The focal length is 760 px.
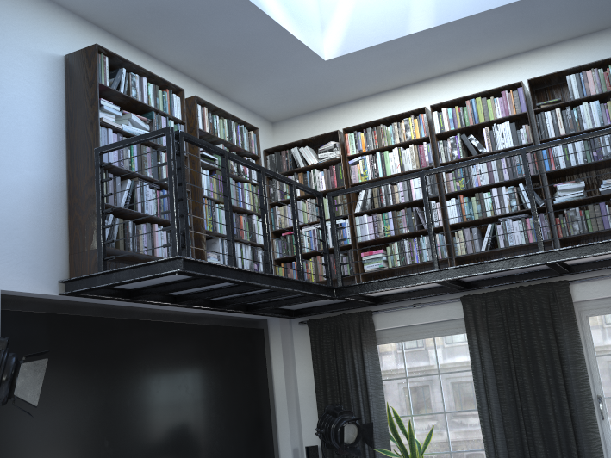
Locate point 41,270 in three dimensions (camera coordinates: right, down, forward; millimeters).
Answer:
(-1658, 261, 4821)

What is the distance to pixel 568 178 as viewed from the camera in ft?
21.9

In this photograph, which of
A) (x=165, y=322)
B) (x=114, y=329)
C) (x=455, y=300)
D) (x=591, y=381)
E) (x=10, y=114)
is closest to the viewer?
(x=10, y=114)

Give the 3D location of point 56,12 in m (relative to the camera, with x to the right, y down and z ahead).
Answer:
(-1.78, -1.54, 5.37)

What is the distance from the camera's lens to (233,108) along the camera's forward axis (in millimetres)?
7438

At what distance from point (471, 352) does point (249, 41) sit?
130 inches

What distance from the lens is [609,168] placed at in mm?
6522

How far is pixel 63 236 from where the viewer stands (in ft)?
16.6

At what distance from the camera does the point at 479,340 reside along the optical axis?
6701 mm

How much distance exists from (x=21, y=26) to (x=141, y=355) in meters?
2.49

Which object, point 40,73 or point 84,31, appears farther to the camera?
point 84,31

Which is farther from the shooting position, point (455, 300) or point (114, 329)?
point (455, 300)

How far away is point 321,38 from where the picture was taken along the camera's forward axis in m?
6.77

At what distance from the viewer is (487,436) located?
21.6 feet

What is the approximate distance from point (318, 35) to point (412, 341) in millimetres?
2966

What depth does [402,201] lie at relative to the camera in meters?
7.08

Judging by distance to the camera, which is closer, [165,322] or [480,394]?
[165,322]

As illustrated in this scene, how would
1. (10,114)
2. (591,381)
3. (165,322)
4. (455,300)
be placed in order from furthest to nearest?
(455,300)
(591,381)
(165,322)
(10,114)

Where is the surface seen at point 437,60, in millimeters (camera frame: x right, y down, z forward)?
(1222, -1561, 7006)

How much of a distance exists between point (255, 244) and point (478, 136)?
7.58 ft

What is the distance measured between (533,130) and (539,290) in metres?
1.41

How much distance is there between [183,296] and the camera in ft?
19.4

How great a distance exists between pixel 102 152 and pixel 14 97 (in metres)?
0.65
